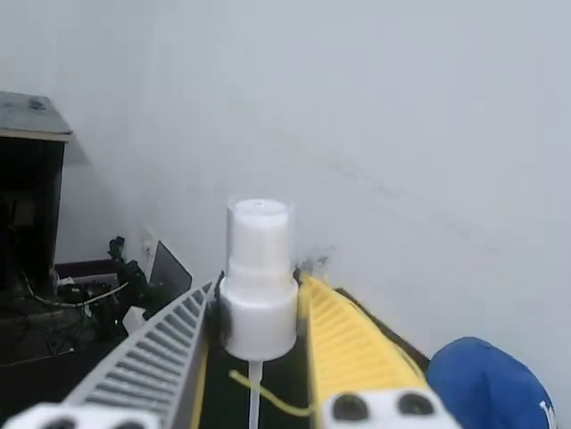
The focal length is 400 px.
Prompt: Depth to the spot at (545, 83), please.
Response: roughly 47.3 centimeters

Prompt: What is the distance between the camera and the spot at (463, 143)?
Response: roughly 54.3 centimeters

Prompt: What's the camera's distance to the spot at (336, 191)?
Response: roughly 71.0 centimeters

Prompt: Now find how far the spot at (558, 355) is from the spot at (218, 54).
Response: roughly 85.6 centimeters

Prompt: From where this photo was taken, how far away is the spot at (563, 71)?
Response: roughly 46.1 centimeters

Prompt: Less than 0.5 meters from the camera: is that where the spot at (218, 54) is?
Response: no

